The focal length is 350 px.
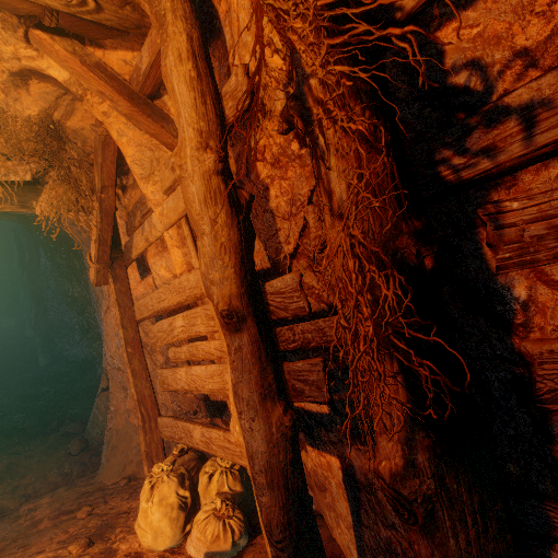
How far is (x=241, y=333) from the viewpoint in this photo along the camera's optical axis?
2.04 metres

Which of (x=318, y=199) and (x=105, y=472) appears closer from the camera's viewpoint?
(x=318, y=199)

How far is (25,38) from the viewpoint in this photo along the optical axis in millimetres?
2572

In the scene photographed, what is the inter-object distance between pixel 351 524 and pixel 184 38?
339 cm

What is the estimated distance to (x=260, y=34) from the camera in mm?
1252

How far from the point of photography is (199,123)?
2.14 metres

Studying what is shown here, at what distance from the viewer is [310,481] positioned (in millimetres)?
3226

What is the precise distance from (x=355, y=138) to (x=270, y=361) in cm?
137

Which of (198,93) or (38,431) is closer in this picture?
(198,93)

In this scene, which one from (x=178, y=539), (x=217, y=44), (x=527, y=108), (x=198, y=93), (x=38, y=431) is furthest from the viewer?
(x=38, y=431)

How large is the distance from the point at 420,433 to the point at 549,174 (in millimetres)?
929

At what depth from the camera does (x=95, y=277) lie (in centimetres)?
413

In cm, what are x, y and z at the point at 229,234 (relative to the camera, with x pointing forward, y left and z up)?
(208, 29, 26)

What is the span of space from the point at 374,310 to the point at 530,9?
1111mm

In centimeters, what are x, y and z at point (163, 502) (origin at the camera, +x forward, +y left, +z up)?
(329, 105, -205)

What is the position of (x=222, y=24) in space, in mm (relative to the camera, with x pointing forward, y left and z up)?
(2443, 389, 1780)

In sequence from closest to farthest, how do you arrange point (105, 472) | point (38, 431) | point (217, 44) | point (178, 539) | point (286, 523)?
point (286, 523)
point (217, 44)
point (178, 539)
point (105, 472)
point (38, 431)

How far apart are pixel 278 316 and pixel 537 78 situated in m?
1.59

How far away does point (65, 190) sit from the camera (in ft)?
11.6

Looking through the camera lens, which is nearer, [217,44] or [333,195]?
[333,195]

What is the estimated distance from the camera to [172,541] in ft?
10.7

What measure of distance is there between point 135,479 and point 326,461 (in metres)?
3.82

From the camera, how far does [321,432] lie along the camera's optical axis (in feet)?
8.72
